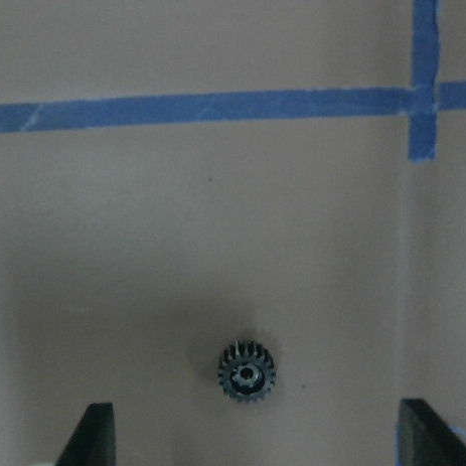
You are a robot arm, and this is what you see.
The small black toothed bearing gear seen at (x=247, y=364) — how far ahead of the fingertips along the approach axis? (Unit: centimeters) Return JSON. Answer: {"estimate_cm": 1.9}
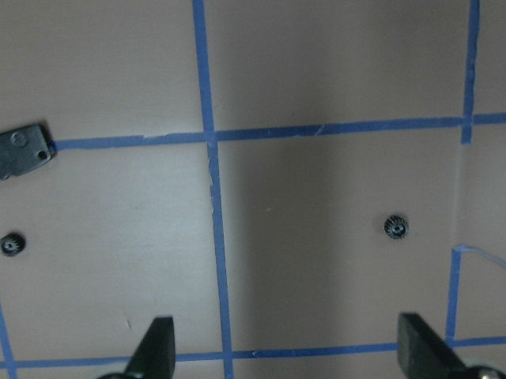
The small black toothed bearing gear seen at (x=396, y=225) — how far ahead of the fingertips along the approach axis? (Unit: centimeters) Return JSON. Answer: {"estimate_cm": 20.5}
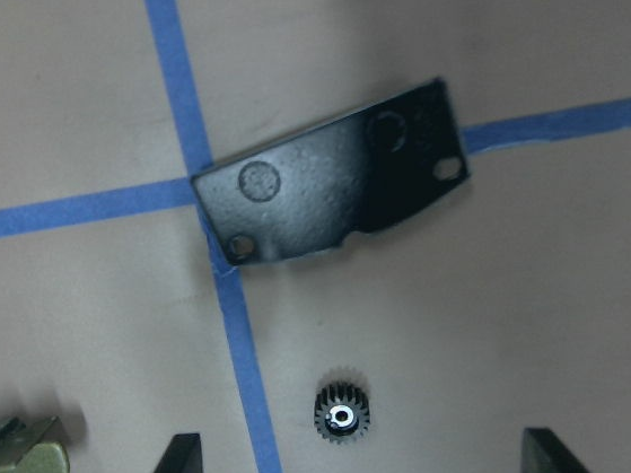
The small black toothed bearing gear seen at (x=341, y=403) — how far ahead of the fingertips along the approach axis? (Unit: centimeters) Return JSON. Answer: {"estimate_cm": 4.1}
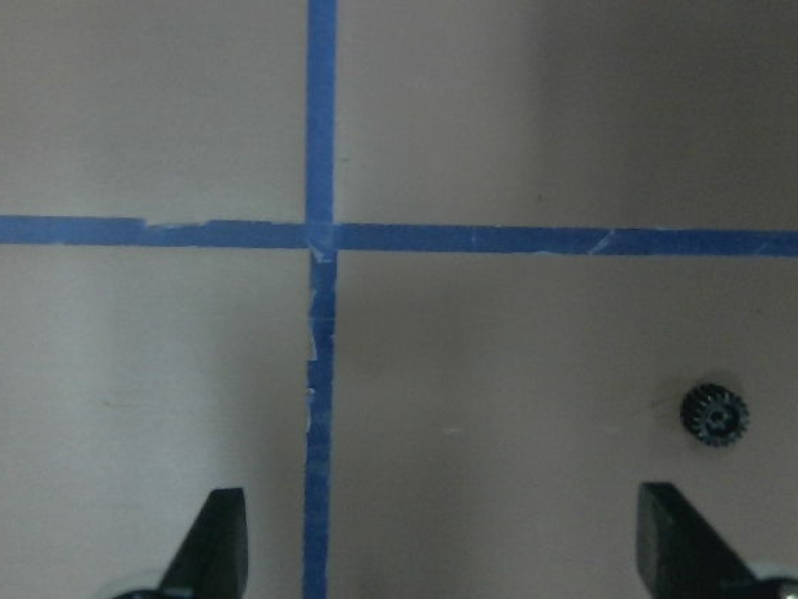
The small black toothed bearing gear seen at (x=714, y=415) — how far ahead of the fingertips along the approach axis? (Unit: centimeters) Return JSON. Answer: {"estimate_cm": 8.4}
